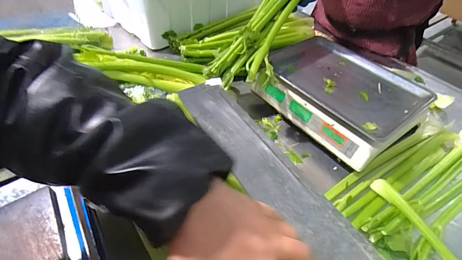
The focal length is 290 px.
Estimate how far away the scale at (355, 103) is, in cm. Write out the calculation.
Edge pixels: (269, 55), (403, 135)
True span ≈ 38.5 cm
Span in pixels = √((403 - 269)² + (135 - 55)²) = 156 px
Depth = focal length × true span / span in pixels = 290 × 38.5 / 156 = 71.6 cm
